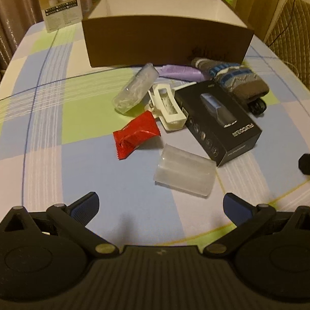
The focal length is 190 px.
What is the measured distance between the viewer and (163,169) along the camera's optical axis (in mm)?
233

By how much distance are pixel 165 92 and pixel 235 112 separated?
4.73 inches

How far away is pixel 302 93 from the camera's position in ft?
1.20

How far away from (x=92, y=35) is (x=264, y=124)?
36.6cm

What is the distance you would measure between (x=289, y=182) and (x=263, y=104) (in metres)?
0.15

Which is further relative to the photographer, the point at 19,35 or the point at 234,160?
the point at 19,35

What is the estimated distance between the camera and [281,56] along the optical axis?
29.34 inches

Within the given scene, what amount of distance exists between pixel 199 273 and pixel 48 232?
3.06 inches

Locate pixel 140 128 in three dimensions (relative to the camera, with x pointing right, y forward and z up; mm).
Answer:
(-20, 252, 36)

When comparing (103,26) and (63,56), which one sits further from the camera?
(63,56)

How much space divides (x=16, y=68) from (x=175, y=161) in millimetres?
492

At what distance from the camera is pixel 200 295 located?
40mm

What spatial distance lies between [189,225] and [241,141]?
0.423 feet

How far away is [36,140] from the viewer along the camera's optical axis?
10.96 inches

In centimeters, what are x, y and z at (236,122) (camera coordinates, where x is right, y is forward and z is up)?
(11.6, 25.0, 4.5)

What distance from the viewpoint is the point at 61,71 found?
0.37m

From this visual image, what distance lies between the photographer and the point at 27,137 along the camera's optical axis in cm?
28.2

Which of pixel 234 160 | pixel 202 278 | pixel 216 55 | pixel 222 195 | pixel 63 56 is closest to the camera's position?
pixel 202 278

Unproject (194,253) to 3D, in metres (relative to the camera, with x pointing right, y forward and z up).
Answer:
(0.013, 0.058, -0.034)

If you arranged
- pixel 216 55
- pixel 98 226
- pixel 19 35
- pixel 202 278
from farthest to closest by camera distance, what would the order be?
pixel 19 35, pixel 216 55, pixel 98 226, pixel 202 278

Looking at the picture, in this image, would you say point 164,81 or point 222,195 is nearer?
point 222,195

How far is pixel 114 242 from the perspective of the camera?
21.2cm

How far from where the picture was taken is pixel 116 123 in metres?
0.30
